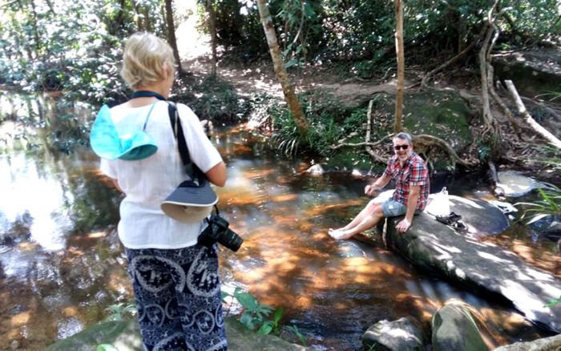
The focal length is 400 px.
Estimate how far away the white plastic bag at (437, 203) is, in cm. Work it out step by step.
Edges: (443, 187), (443, 216)
Actual size: about 34.2 cm
Apparent size = 216 - 187 = 29 px
Depth = focal length * actual size / apparent size = 400 * 34.2 / 29 = 471.7 cm
